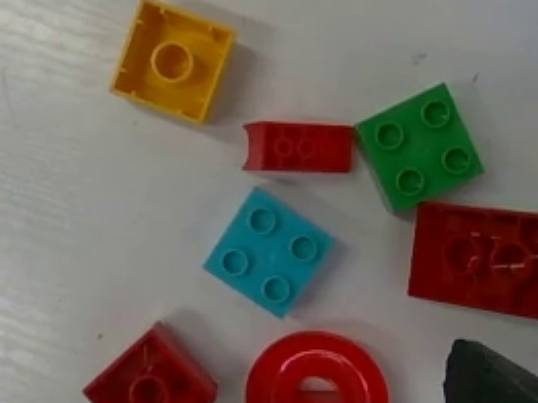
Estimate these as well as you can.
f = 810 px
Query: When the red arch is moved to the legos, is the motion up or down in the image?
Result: Up
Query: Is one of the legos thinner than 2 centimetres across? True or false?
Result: False
